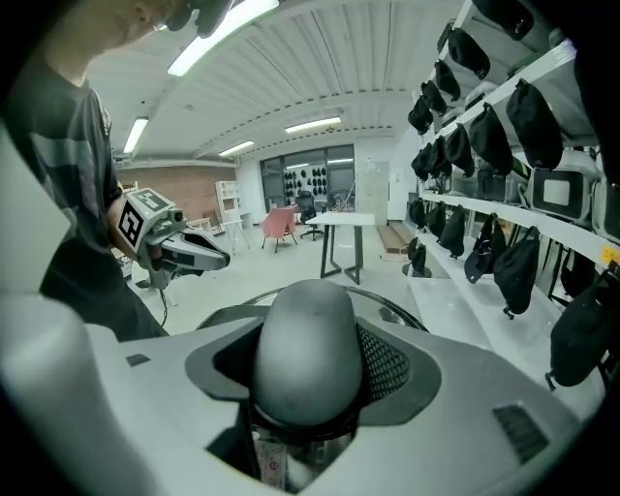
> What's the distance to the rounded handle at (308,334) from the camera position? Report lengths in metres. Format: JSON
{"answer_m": 0.08}
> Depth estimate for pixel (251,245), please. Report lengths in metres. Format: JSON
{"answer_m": 3.45}
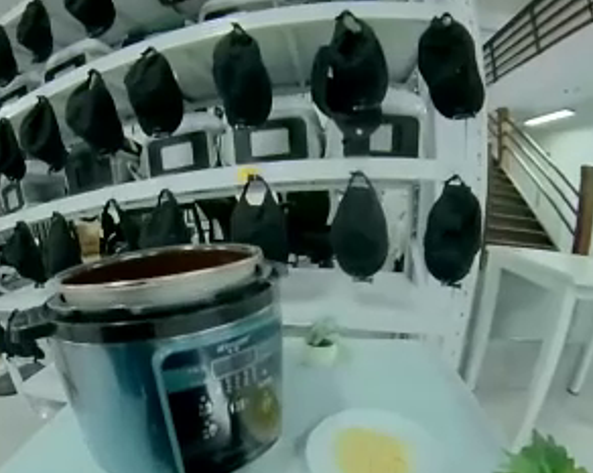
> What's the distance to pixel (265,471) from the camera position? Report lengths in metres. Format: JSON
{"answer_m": 0.25}
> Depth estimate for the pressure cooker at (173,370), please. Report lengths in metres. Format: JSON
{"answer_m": 0.19}
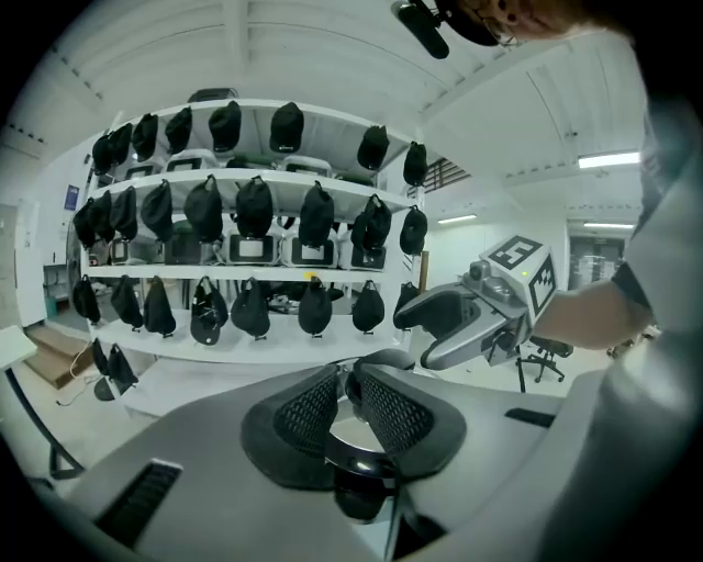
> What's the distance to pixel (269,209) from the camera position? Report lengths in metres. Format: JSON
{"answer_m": 0.58}
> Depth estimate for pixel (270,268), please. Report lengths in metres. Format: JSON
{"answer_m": 0.66}
